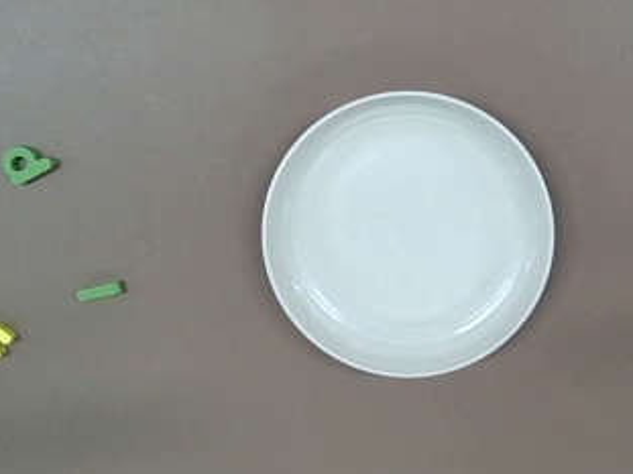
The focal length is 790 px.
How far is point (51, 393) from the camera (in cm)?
58.3
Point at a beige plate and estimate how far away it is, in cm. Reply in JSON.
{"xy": [408, 234], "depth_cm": 55.5}
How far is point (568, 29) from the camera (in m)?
0.530
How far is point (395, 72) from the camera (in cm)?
53.7
